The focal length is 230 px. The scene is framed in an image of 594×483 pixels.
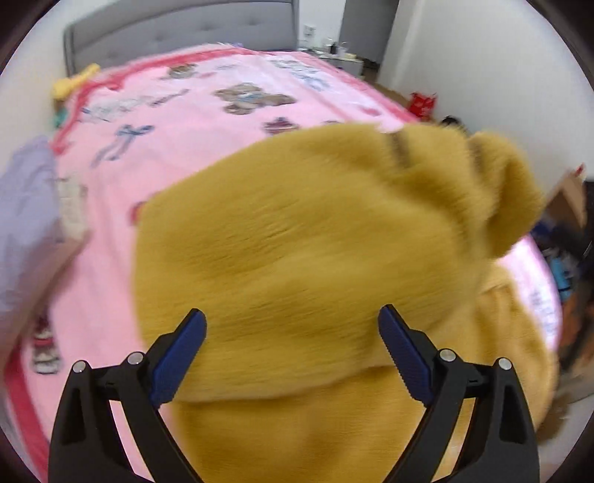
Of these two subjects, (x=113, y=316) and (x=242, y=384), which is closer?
(x=242, y=384)

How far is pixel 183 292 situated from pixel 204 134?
344 millimetres

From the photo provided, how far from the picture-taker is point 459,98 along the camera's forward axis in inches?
50.66

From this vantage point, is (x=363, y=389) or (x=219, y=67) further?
(x=219, y=67)

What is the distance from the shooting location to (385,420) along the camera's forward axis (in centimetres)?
14.1

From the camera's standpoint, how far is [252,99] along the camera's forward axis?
0.454 metres

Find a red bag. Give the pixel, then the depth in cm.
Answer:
[423,104], 152.5 cm

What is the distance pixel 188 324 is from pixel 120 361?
0.171m

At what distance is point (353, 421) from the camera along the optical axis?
0.464ft

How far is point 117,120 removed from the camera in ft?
1.341

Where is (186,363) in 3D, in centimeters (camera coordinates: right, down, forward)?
(-4.8, 5.1, 8.5)

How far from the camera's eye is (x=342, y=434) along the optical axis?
13.5 cm

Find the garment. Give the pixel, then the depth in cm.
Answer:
(297, 241), 13.6 cm

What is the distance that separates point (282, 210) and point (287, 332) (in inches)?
2.81

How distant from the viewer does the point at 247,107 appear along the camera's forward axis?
42.8 centimetres

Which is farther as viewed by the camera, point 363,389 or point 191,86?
point 191,86

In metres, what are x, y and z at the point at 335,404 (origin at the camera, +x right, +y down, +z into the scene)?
(0.033, 0.123, 0.150)

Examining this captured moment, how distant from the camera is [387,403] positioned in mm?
150

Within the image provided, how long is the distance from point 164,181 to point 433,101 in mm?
2332
